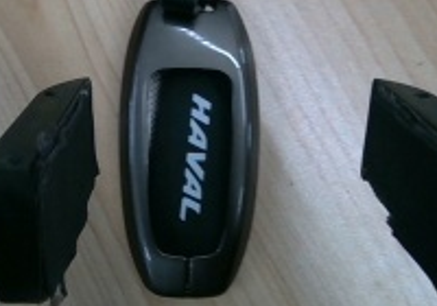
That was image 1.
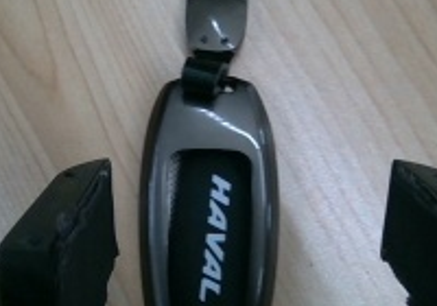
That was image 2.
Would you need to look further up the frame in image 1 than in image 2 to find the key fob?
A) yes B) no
A
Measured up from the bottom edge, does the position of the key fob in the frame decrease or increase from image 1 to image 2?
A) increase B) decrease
B
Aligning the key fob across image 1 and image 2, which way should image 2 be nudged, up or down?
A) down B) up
B
